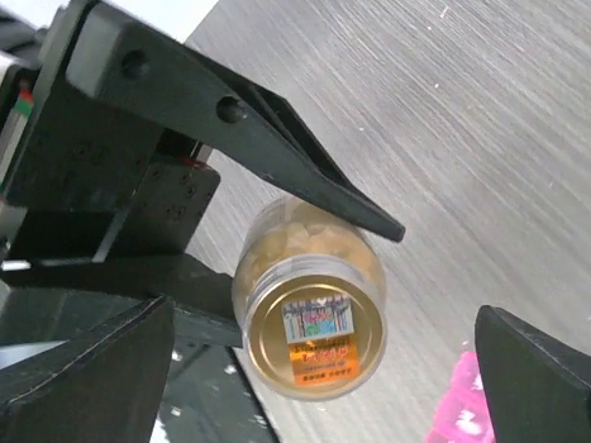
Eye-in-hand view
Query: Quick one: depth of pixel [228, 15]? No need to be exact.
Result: Maybe 62 centimetres.
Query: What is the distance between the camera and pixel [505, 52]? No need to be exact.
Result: Looks like 42 centimetres.
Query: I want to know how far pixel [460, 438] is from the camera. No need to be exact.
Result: Approximately 35 centimetres.
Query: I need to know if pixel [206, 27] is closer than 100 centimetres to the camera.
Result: yes
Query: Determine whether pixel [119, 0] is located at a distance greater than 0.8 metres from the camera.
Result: no
